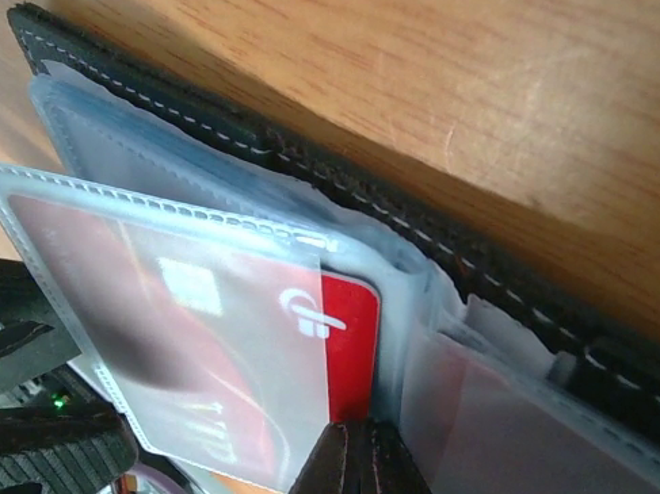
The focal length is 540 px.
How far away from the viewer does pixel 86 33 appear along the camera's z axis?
8.2 cm

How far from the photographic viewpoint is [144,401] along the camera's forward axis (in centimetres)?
11.3

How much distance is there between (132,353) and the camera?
97mm

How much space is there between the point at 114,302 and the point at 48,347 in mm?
52

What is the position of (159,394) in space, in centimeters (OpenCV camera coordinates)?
(-3.4, 3.0, 10.7)

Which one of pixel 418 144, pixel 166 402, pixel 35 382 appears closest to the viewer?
pixel 418 144

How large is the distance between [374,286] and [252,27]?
3.2cm

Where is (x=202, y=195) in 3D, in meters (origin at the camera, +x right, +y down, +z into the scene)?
(-0.016, -0.007, 0.070)

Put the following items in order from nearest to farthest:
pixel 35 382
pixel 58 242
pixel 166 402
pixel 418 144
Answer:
pixel 418 144
pixel 58 242
pixel 166 402
pixel 35 382

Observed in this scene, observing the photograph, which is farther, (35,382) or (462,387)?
(35,382)

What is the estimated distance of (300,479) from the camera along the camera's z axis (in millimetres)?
66

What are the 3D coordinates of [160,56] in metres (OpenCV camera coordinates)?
(-0.024, -0.027, 0.076)

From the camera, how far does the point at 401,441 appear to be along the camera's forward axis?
0.075m

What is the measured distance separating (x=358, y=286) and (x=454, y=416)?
2.0 centimetres

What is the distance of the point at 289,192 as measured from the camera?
64mm

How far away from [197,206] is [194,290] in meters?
0.012

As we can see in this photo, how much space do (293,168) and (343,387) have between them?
0.111 ft

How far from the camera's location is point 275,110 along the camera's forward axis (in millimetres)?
66

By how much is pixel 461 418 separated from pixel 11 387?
4.48 inches

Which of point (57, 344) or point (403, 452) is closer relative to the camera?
point (403, 452)

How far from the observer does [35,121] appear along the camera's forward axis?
0.126 metres

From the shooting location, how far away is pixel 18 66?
11.4cm
